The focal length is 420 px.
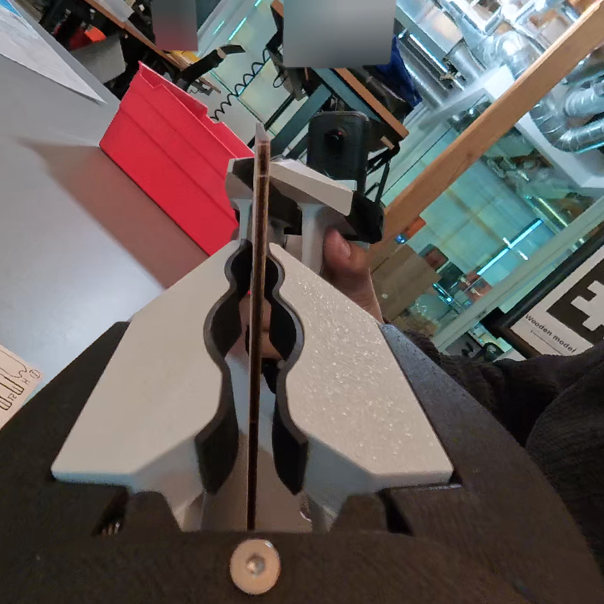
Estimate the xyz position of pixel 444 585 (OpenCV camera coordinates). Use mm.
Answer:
(16, 33, 52)

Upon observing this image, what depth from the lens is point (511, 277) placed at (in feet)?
12.850

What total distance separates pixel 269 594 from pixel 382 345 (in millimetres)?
52

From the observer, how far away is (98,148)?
0.450 meters

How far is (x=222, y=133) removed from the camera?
24.27 inches

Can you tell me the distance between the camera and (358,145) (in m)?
0.299

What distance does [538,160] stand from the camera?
503.5 centimetres

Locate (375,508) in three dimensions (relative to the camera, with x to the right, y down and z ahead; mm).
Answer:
(10, 29, 62)

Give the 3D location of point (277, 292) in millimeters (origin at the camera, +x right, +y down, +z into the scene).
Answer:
(-7, -3, 105)

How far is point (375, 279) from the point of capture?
466.0 centimetres

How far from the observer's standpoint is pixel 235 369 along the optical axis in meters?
0.327

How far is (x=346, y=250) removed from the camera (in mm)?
243

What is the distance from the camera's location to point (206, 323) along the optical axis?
9.3cm
